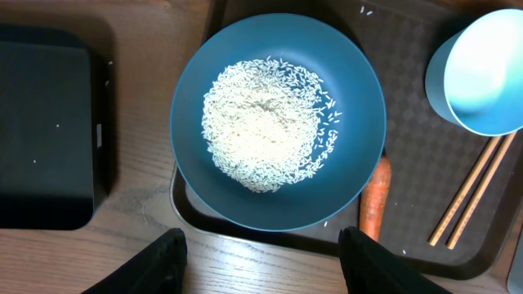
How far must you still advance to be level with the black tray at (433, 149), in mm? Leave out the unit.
208
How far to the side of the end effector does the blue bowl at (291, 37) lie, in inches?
right 1
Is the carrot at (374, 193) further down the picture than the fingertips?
Nope.
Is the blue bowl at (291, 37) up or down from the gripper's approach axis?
up
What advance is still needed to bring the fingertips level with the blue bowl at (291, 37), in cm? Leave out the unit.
21
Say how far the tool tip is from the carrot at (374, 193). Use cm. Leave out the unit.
23
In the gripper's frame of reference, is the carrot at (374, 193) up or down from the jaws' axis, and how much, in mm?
down 101
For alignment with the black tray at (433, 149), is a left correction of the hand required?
Nope.
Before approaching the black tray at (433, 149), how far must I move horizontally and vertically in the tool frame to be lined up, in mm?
right 201, down 68
